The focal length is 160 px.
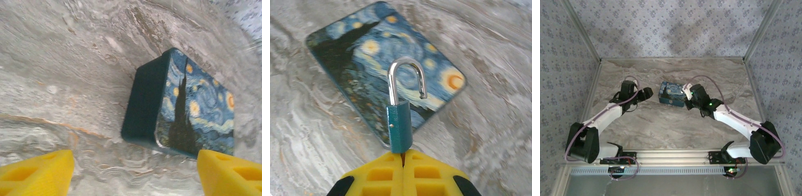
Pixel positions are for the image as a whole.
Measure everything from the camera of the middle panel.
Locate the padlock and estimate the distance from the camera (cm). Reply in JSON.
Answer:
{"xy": [400, 124], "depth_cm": 8.3}

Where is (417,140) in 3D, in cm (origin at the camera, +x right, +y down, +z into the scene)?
(2.4, 6.4, 23.6)

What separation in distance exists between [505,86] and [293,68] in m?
0.366

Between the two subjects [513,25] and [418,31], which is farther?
[513,25]

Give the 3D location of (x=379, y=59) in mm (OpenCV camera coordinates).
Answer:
(-26, -46, 193)

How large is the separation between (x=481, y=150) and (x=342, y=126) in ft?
0.689

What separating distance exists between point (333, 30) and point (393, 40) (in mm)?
78

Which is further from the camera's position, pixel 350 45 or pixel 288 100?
pixel 288 100

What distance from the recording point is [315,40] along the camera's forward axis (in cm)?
19.4

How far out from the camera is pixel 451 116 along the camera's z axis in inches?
10.09

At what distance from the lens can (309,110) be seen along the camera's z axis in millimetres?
236

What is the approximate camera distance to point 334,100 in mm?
246

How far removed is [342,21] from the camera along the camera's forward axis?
21.0cm

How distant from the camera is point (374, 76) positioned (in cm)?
18.4

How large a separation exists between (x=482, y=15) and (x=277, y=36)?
412 millimetres

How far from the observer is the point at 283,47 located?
0.271 metres

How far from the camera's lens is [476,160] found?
0.769 ft

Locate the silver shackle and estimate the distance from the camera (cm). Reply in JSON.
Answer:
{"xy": [421, 77], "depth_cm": 10.0}

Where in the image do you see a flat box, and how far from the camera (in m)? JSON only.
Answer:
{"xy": [367, 57], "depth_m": 0.193}
